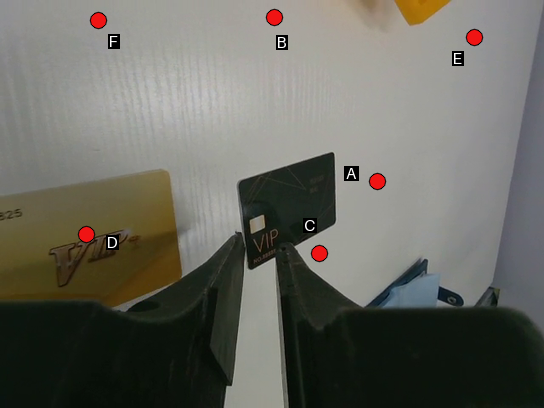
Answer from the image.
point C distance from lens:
23.9 cm
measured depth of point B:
17.1 cm
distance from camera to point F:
11.6 cm
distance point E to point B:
33.4 cm
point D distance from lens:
12.5 cm
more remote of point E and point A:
Point E
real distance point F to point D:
7.7 cm
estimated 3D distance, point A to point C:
8.8 cm
